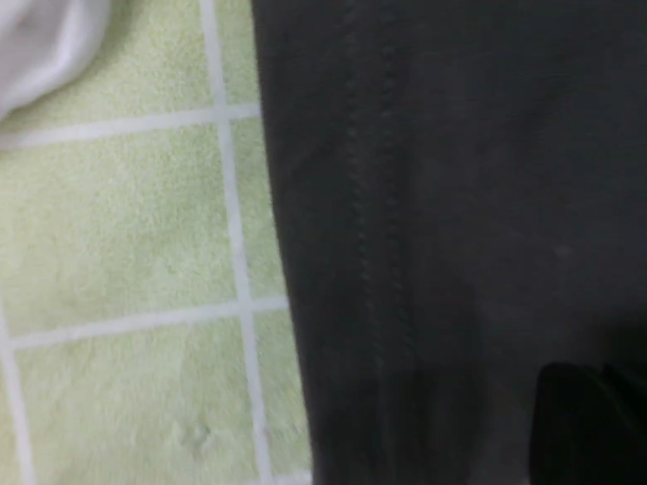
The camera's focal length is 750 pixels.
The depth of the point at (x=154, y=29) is 5.4 inches.
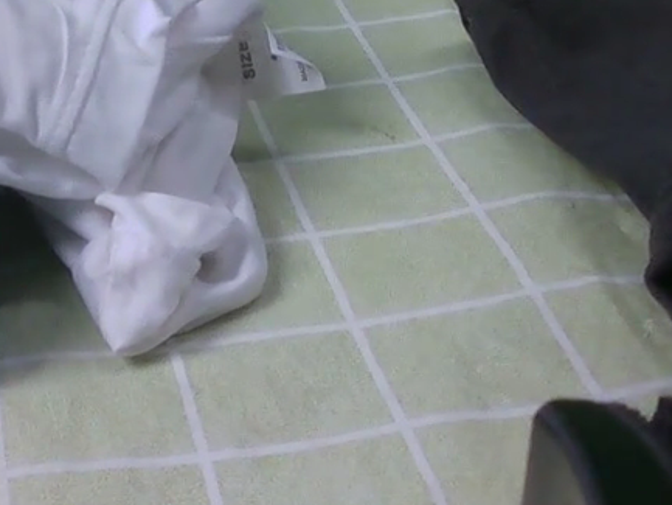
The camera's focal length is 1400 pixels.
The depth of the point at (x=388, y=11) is 20.1 inches.
